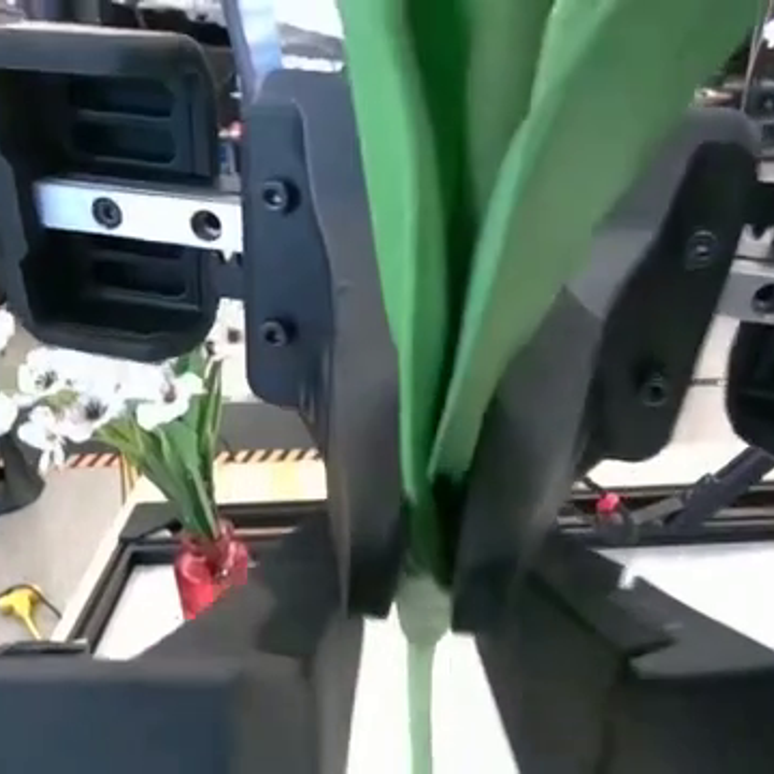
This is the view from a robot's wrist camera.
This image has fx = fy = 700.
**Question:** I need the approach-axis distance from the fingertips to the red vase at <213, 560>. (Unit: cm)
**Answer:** 29.5

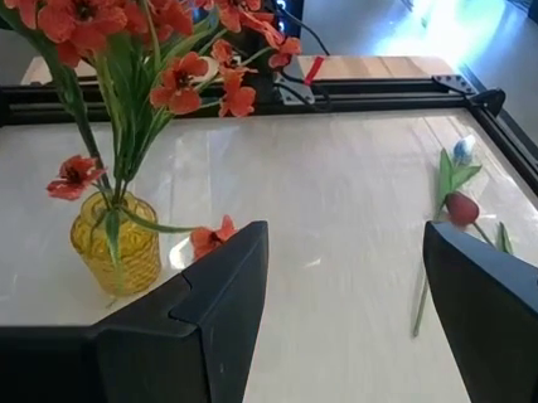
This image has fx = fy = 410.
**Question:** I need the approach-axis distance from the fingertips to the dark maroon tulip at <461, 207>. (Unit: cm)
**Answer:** 36.6

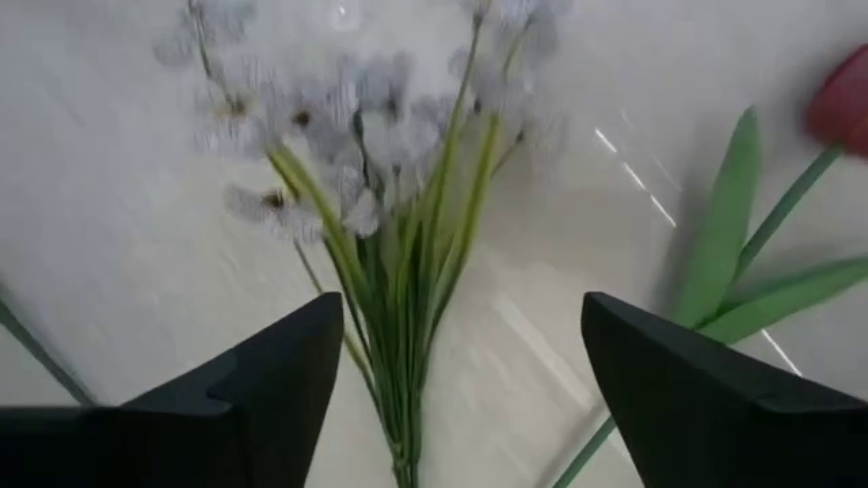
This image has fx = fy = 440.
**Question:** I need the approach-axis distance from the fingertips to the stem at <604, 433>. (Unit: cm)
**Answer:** 5.8

